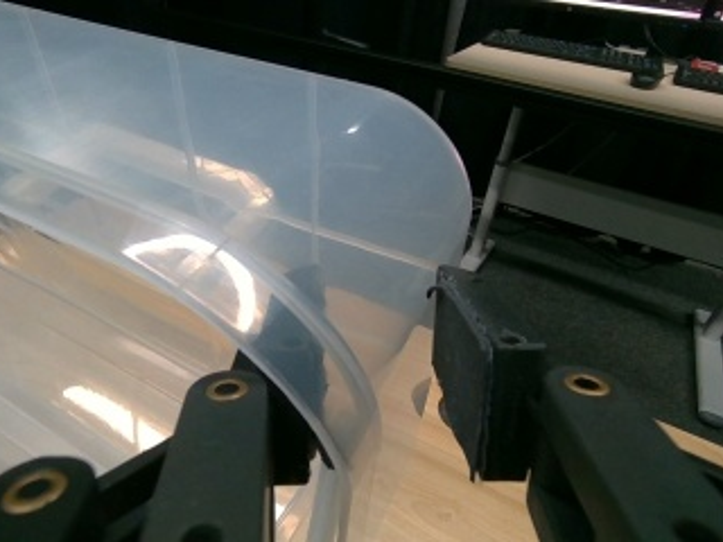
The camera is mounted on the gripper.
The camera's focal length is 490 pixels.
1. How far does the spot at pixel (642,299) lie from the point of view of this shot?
Approximately 172.8 centimeters.
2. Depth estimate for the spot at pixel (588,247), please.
Approximately 196.8 centimeters.
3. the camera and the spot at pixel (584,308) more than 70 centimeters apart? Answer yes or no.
Yes.
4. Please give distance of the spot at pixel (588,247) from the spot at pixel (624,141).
Approximately 42.9 centimeters.
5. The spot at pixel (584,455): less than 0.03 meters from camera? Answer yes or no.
No.
